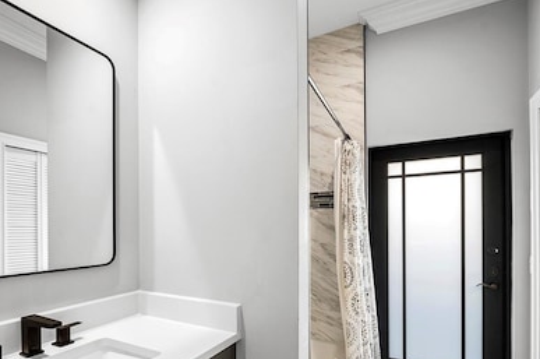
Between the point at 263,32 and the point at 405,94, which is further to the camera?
the point at 405,94

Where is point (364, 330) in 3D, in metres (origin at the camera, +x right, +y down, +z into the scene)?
(0.65, 1.04, 2.20)

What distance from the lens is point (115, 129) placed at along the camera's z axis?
1590 millimetres

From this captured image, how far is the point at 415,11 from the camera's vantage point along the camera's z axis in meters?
2.59

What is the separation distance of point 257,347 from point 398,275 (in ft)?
5.39

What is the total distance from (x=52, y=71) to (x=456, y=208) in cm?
251

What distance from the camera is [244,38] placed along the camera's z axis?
4.80ft

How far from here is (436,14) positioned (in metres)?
2.57

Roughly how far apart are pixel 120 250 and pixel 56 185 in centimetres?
41

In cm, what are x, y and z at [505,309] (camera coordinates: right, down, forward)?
(156, 87, 218)

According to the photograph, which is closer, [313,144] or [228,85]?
[228,85]

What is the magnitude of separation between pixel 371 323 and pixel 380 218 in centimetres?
81

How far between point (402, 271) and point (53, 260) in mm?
2302

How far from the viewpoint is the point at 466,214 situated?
7.85 ft

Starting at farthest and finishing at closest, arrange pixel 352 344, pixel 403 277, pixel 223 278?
pixel 403 277, pixel 352 344, pixel 223 278

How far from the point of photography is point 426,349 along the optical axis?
238 cm

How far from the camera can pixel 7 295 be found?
110 cm

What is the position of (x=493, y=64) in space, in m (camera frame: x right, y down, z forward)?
(1.46, -0.72, 2.38)

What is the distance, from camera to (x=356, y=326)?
6.98 feet

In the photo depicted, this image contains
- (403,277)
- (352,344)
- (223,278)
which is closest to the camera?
(223,278)

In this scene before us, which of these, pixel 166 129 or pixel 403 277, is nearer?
pixel 166 129

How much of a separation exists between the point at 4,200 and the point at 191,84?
2.86 ft

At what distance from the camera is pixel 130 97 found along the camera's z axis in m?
1.70
